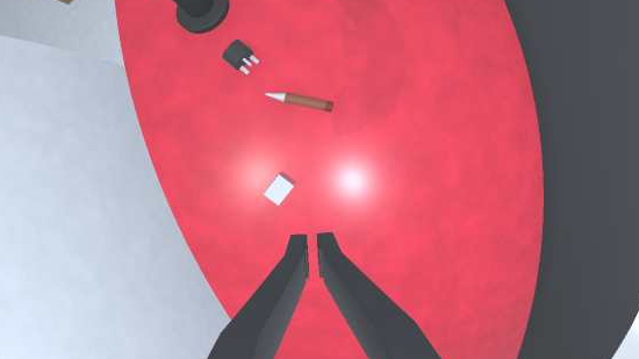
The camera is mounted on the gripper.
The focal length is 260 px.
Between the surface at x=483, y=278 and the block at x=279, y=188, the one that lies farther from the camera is the surface at x=483, y=278.
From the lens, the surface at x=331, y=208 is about 16.7 inches away.
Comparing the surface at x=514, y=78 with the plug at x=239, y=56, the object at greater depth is the surface at x=514, y=78.
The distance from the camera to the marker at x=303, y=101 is 14.5 inches.
